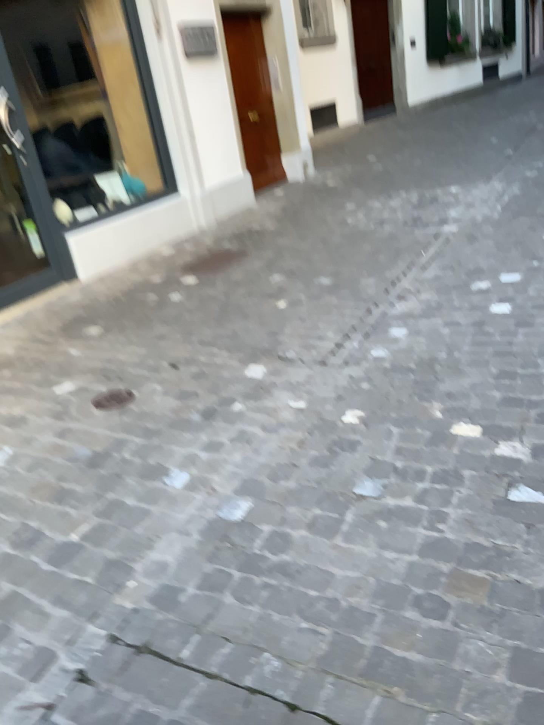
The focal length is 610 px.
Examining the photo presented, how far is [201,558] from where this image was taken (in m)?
1.78

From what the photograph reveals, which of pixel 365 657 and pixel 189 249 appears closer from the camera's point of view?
pixel 365 657

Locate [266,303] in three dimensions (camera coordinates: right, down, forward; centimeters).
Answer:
(-3, -30, 358)

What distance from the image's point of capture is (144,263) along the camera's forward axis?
185 inches

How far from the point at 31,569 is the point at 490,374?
1798mm

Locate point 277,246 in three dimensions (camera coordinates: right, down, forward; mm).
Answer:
(53, -816, 4578)

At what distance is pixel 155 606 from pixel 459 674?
0.80 m

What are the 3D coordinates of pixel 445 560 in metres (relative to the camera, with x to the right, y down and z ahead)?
(0.46, 0.54, 1.60)

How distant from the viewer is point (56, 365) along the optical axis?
321 centimetres

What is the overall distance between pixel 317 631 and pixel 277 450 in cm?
82

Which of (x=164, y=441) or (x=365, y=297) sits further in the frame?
(x=365, y=297)

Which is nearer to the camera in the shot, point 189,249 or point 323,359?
point 323,359

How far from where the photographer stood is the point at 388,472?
6.51 feet

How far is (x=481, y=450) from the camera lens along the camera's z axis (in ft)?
6.52

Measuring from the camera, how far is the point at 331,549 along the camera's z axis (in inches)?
67.6

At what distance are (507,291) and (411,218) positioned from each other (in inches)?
70.2

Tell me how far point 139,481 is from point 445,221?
328cm

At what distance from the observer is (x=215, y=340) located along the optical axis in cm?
321

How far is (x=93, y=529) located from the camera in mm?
1969

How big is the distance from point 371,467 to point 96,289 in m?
2.90

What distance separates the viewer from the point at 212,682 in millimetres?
1409

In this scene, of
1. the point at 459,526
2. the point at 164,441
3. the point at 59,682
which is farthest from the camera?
the point at 164,441

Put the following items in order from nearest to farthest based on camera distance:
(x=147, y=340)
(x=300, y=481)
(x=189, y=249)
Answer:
(x=300, y=481) < (x=147, y=340) < (x=189, y=249)
